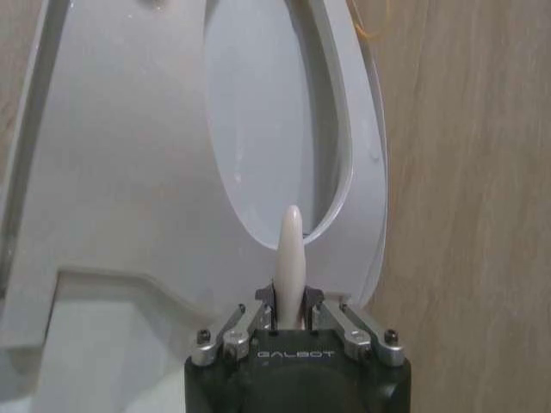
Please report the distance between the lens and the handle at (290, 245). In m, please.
0.194 m or so.

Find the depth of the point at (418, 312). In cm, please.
Around 61.3 cm.

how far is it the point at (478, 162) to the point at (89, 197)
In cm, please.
Roughly 67.1 cm.

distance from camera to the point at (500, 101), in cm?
Its depth is about 56.3 cm.

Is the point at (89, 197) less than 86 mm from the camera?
No.

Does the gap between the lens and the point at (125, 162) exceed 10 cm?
Yes.

